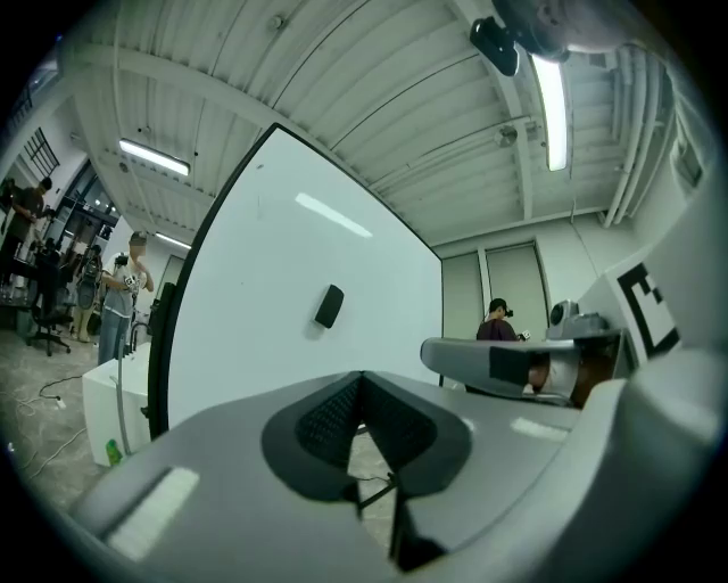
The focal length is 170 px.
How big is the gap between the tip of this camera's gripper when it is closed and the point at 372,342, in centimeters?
43.8

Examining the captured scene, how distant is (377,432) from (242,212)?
0.438m

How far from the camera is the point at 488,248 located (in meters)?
2.069

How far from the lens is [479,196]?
5.267ft

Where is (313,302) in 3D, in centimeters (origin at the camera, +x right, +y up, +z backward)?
(-12.5, -2.9, -41.3)

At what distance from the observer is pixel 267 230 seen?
0.352 meters

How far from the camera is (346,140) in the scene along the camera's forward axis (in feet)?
4.230

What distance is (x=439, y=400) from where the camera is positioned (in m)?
0.061

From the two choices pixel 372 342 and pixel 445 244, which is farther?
pixel 445 244

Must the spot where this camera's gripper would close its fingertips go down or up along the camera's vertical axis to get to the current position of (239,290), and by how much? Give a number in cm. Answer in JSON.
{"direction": "up", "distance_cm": 5.3}

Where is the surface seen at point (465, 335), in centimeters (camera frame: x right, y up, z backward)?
(132.6, -58.2, -201.4)

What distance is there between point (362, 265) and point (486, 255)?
7.786 feet

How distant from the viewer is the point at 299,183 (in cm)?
42.0

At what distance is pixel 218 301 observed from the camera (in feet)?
0.878

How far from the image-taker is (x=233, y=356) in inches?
10.65

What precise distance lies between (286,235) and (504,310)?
2047 millimetres

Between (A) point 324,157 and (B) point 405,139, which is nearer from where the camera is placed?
(A) point 324,157

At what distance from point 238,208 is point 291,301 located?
0.790ft

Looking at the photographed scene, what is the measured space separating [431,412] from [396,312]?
1.958 ft

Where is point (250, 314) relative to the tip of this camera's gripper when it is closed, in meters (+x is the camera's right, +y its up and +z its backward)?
(-0.236, 0.005, -0.199)

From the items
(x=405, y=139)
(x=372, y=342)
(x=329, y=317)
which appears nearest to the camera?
(x=329, y=317)

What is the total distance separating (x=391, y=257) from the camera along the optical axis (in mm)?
669

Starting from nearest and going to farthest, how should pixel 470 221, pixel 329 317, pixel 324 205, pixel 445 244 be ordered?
pixel 329 317, pixel 324 205, pixel 470 221, pixel 445 244

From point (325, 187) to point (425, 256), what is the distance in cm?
63.8

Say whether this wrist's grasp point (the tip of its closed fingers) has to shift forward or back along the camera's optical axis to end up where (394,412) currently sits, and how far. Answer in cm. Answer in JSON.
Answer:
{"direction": "back", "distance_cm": 4.0}

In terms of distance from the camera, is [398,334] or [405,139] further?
[405,139]

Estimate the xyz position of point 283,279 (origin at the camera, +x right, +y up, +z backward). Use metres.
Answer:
(-0.182, 0.025, -0.368)
